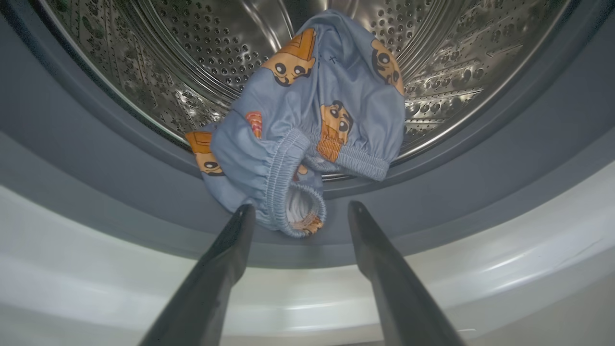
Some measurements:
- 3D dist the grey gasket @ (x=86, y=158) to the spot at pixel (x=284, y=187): 0.10 meters
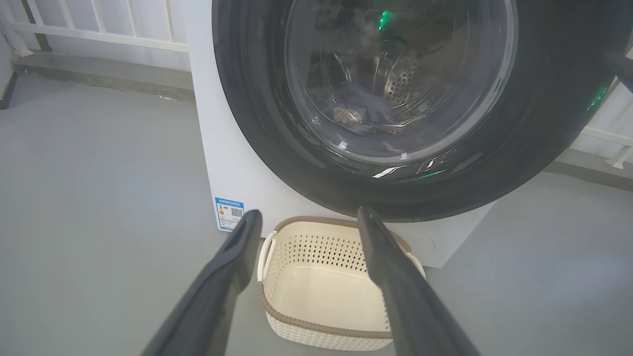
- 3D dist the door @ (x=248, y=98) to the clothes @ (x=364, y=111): 0.21 meters
